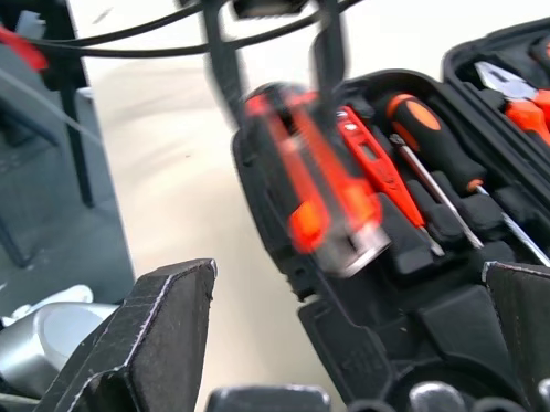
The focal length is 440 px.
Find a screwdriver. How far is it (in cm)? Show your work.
Position in the image: (382, 173)
Edge pixels: (378, 190), (400, 176)
Size in pixels = √((400 − 378)² + (190 − 176)²) = 26 px
Physical size ≈ 1.5 cm
Distance = focal length × physical size / size in pixels = 440 × 1.5 / 26 = 25.4 cm
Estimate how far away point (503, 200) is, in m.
0.235
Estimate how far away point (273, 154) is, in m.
0.192
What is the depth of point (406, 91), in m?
0.296
